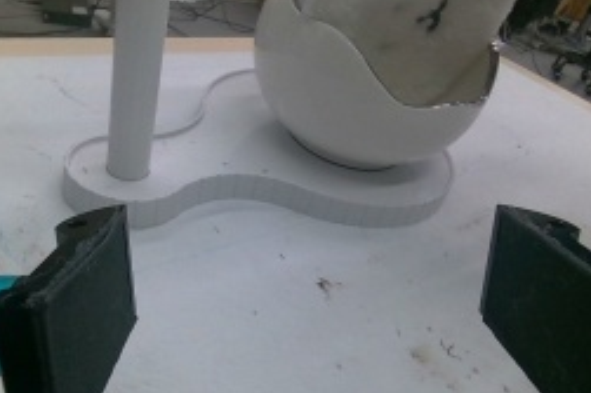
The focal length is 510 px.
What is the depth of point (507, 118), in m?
0.484
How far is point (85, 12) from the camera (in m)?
1.938
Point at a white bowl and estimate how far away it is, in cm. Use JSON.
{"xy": [330, 102], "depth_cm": 25.1}
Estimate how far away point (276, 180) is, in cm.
26.7
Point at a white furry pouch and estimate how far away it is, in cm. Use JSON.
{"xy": [417, 3], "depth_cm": 23.0}
